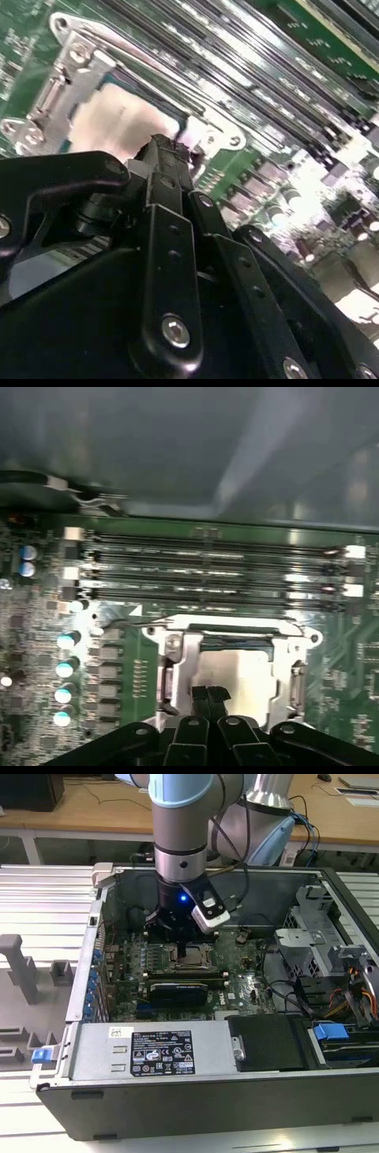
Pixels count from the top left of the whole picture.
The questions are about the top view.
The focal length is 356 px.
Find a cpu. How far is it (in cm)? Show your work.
Position in the image: (109, 118)
Endpoints: (74, 114), (175, 135)
Size in pixels = √((175 − 74)² + (135 − 114)²) = 103 px
Physical size ≈ 4.8 cm
Depth = focal length × physical size ÷ size in pixels = 356 × 4.8 ÷ 103 = 16.6 cm
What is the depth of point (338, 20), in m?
0.137
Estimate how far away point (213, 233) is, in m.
0.106
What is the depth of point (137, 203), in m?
0.113
